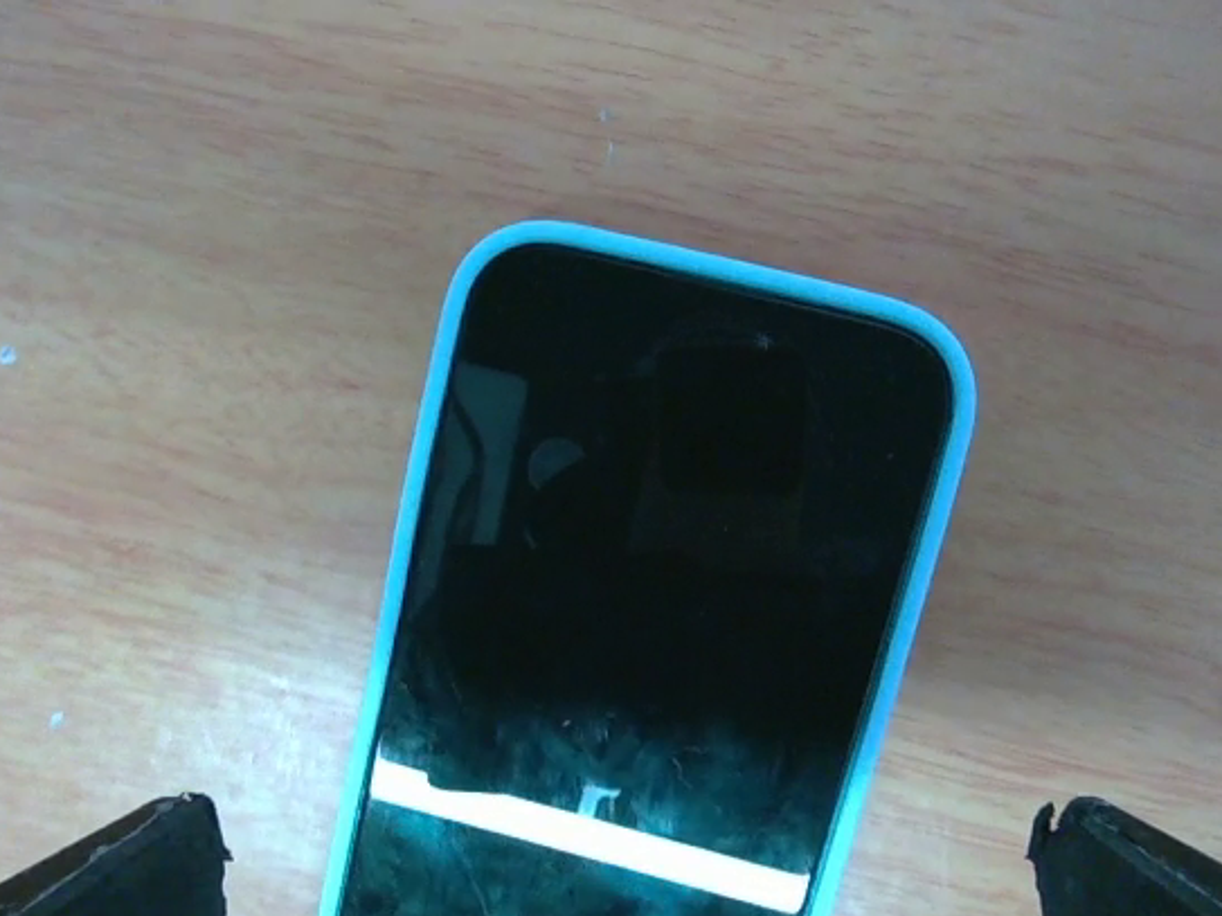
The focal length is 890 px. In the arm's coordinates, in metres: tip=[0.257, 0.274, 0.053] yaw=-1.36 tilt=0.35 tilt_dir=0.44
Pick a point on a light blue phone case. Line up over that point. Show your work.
Light blue phone case: pixel (926, 563)
Where the gripper would land: (647, 737)
Offset right in the picture ≈ 0.038 m
Offset up in the picture ≈ 0.027 m
Picture right, in the arm's axes = (cos(yaw), sin(yaw)) = (cos(-1.36), sin(-1.36)) = (0.209, -0.978)
Picture up, in the arm's axes = (-sin(yaw), cos(yaw)) = (0.978, 0.209)
Move = offset right × picture right + offset up × picture up = 0.038 × (0.209, -0.978) + 0.027 × (0.978, 0.209) = (0.034, -0.032) m
Target = tip + move = (0.257, 0.274) + (0.034, -0.032) = (0.291, 0.242) m
Distance to move = √(0.034² + (-0.032)²) = 0.047 m
Lined up before the move (within 0.02 m)? 0.047 ≥ 0.02, so no
